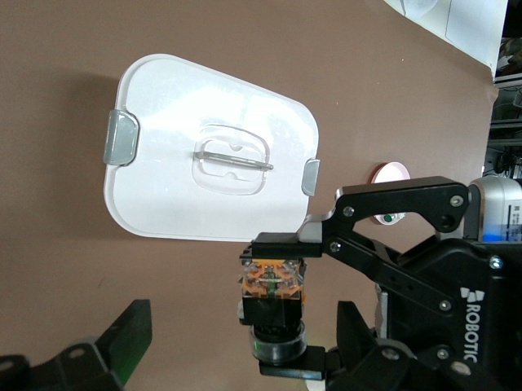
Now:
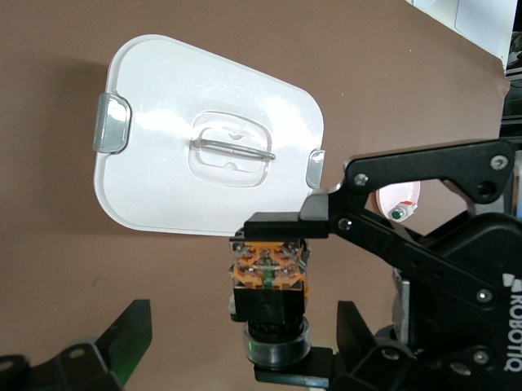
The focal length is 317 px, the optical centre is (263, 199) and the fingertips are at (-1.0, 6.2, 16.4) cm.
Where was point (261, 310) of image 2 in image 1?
[266, 315]
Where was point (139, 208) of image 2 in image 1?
[146, 216]
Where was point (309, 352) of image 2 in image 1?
[305, 350]
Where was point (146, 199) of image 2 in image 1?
[152, 208]
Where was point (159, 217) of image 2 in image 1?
[164, 224]
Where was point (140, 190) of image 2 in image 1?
[147, 199]
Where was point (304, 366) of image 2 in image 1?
[301, 361]
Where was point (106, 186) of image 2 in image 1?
[115, 196]
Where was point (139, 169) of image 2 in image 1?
[146, 179]
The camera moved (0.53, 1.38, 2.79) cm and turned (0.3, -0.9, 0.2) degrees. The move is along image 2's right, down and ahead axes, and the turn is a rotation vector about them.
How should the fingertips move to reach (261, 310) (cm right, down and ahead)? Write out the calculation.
In image 1: (266, 315)
Lens distortion: small
Corrected for the turn = (266, 315) rotated by (-0.3, 0.9, -0.2) degrees = (271, 317)
Parallax in x = 271 - 261 = 10 px
Pixels from centre = 271 - 263 = 8 px
Depth = (focal length * move right - pixels from centre * move ahead) / parallax = (317 * 0.53 - 8 * 2.79) / 10 = (168.01 - 22.32) / 10 = 145.69 / 10 = 14.6 cm
Right of the camera = (x - centre x) * depth / focal length = (261 - 263) * 14.6 / 317 = -0.1 cm
Down from the camera = (y - centre y) * depth / focal length = (310 - 199) * 14.6 / 317 = 5.1 cm
Offset = (right, down, depth) - fingertips = (-0.1, 5.1, 14.6) - (-1.0, 6.2, 16.4) = (0.9, -1.1, -1.8) cm
Would closing now pinch that exact spot? maybe
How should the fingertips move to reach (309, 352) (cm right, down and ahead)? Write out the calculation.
In image 1: (305, 350)
Lens distortion: small
Corrected for the turn = (305, 350) rotated by (-0.3, 0.9, -0.2) degrees = (311, 352)
Parallax in x = 311 - 309 = 2 px, too small to triangulate
Depth by eye ≈ 15.1 cm
Right of the camera = (x - centre x) * depth / focal length = (309 - 263) * 15.1 / 317 = 2.2 cm
Down from the camera = (y - centre y) * depth / focal length = (352 - 199) * 15.1 / 317 = 7.3 cm
Offset = (right, down, depth) - fingertips = (2.2, 7.3, 15.1) - (-1.0, 6.2, 16.4) = (3.2, 1.1, -1.3) cm
Would closing now pinch that exact spot? maybe
